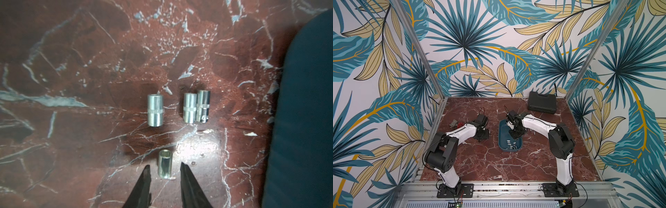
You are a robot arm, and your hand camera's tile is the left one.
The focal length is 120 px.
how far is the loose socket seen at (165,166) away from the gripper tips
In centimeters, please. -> 0.6 centimeters.
